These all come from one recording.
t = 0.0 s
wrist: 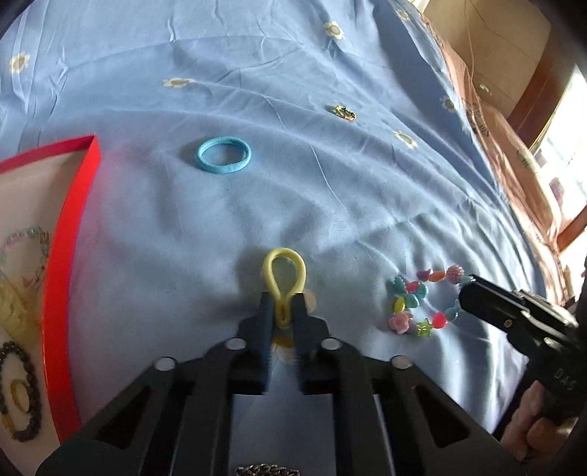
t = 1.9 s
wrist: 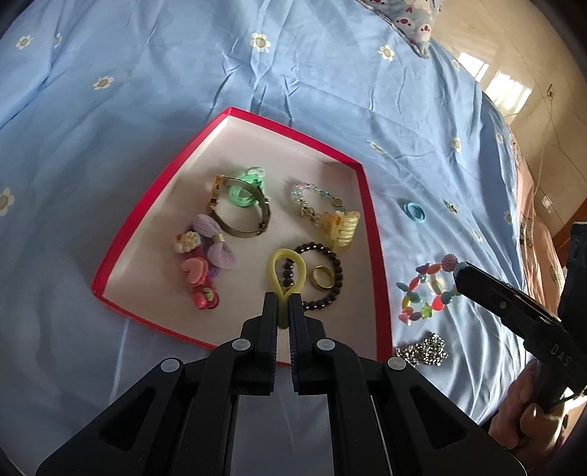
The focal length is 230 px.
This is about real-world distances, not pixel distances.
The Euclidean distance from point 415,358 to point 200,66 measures fifty-five centimetres.
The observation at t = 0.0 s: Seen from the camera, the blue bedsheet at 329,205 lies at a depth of seventeen centimetres.
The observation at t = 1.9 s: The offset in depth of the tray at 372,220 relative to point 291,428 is thirteen centimetres.
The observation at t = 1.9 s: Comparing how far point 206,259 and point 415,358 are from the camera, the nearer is point 206,259.
